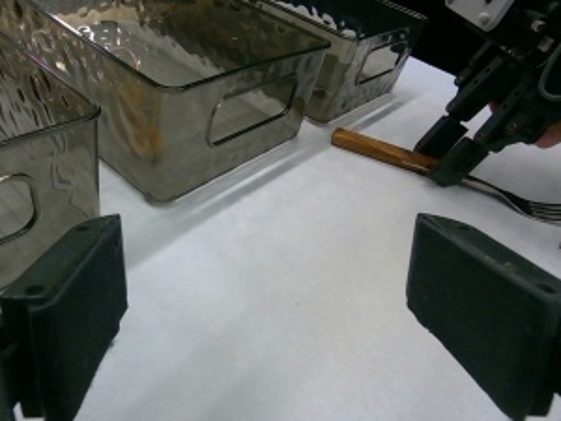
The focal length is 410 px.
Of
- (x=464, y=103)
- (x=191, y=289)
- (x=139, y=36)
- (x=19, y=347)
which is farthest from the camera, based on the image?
(x=139, y=36)

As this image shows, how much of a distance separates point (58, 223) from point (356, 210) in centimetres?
18.6

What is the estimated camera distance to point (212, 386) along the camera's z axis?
0.17 meters

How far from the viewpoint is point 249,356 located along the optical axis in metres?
0.18

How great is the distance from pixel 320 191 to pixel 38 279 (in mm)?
235

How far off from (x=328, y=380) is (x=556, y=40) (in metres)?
0.24

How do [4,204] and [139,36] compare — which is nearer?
[4,204]

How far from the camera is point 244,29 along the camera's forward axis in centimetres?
32.6

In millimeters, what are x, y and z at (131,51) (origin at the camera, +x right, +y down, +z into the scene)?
(-144, -154, 378)

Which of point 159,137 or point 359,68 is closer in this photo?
point 159,137

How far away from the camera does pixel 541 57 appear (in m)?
0.27

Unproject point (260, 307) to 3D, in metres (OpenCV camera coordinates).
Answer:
(-0.010, 0.049, 0.203)

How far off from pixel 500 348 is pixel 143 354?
0.14m

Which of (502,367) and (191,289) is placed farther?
(191,289)

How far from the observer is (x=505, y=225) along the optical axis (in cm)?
31.6

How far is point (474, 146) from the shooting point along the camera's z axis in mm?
304

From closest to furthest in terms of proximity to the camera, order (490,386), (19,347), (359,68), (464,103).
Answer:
1. (19,347)
2. (490,386)
3. (464,103)
4. (359,68)

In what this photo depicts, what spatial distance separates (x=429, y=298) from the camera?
9.8 centimetres

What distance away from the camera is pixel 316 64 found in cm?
28.5

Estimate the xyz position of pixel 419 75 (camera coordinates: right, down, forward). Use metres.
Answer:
(0.167, -0.164, 0.513)

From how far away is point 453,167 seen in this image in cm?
31.5

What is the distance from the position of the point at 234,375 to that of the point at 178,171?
114 mm

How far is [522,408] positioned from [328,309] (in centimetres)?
14.0
